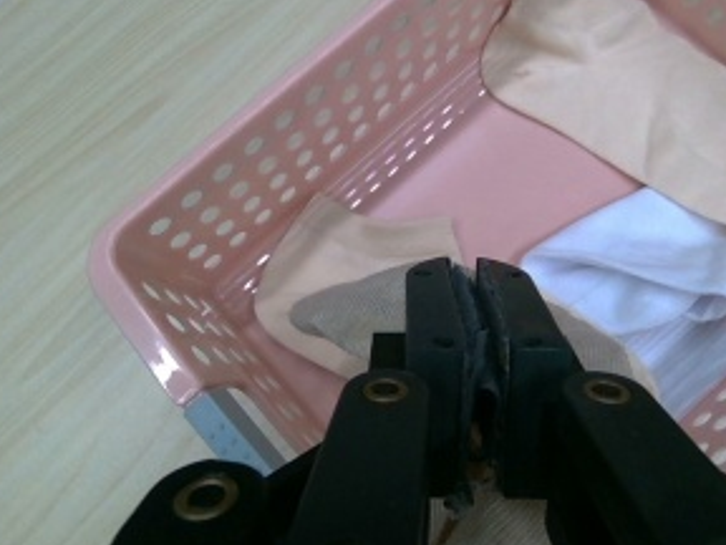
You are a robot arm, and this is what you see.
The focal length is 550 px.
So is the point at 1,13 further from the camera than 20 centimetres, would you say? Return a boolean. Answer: true
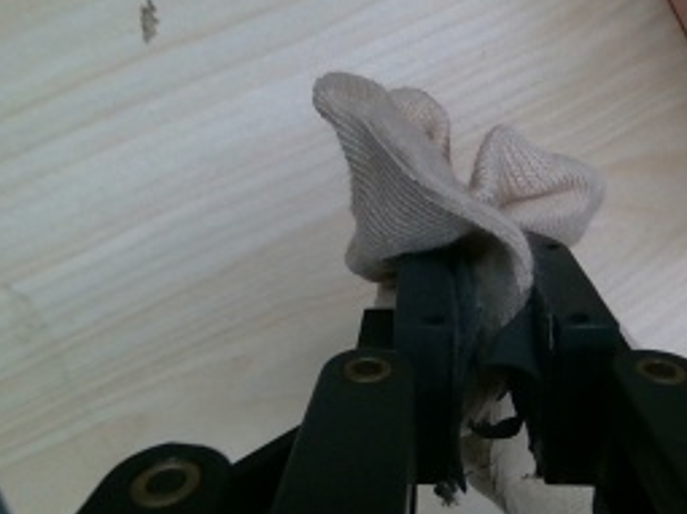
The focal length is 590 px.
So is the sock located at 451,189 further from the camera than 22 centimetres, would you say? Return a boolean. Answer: false
